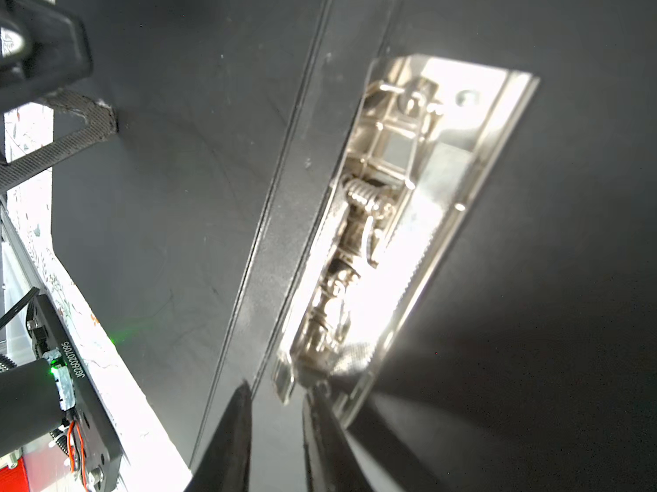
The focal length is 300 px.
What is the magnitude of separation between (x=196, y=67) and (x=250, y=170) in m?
0.05

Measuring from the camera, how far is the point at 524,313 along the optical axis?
0.236 ft

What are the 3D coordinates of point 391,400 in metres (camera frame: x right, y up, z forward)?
(0.017, -0.041, 0.091)

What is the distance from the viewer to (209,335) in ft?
0.42

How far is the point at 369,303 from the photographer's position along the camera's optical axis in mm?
89

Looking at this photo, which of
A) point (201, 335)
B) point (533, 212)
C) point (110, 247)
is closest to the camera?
point (533, 212)

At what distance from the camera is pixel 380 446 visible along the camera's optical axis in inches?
3.74

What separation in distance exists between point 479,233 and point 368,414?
6.0 centimetres

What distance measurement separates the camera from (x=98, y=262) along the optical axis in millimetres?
186

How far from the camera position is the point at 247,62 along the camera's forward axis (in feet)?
0.31

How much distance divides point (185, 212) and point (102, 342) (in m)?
0.16

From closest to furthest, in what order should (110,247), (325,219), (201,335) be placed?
1. (325,219)
2. (201,335)
3. (110,247)

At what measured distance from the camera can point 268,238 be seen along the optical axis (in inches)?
4.05

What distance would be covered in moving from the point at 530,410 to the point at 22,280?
0.52 metres

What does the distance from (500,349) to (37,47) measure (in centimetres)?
13.3

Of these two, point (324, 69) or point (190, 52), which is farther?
point (190, 52)

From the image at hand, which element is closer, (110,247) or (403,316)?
(403,316)

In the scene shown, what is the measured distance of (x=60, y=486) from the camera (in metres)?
0.33

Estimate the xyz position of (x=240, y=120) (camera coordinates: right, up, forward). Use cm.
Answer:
(-3.2, 4.2, 9.9)

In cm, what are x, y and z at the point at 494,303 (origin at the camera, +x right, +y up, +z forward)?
(3.6, -1.2, 7.4)

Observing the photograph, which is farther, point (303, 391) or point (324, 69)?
point (303, 391)

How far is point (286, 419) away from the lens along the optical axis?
0.11 meters

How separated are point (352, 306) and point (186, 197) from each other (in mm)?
83
